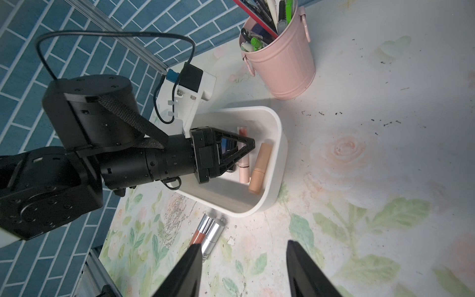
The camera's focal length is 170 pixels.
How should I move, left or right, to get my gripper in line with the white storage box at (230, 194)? For the white storage box at (230, 194), it's left.
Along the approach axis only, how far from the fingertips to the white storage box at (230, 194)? The white storage box at (230, 194) is 204 mm ahead.
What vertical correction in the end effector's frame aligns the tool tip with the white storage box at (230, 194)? The gripper's vertical error to the white storage box at (230, 194), expressed in its own frame, is 130 mm down.
